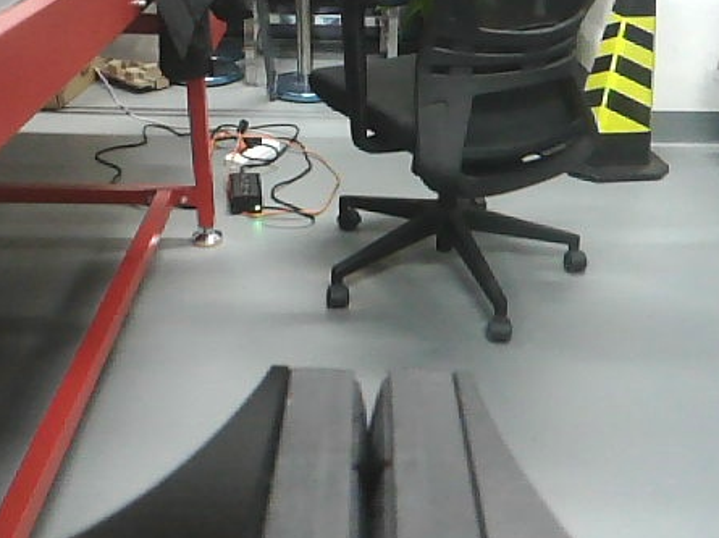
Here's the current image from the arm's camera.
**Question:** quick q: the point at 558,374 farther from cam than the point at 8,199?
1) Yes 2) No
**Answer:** 2

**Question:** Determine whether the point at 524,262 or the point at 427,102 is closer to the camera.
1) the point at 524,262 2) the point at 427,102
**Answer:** 2

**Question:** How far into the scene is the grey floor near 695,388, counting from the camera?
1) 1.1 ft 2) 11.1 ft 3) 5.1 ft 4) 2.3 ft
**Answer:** 3

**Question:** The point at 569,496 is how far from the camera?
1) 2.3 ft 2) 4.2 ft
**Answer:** 2

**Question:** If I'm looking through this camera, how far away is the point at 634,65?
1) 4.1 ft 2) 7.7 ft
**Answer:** 2

